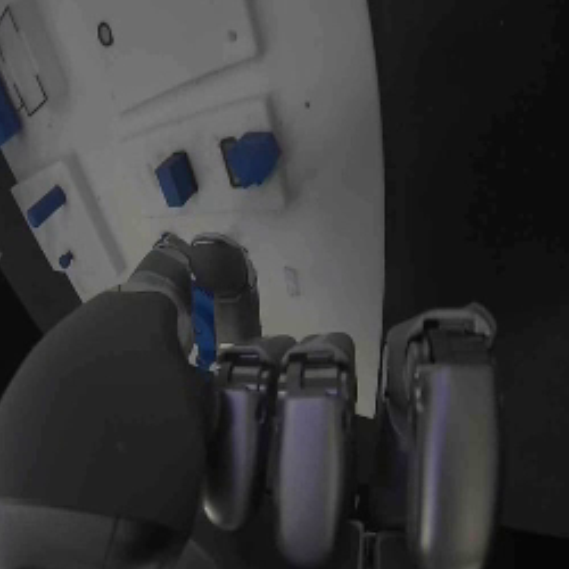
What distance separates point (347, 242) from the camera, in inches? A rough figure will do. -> 7 in.
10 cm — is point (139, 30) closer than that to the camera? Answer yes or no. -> No.
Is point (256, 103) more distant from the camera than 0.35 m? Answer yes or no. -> No.
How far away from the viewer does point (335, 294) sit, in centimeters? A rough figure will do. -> 20 cm.
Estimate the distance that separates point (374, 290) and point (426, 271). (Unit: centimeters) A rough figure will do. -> 3 cm.
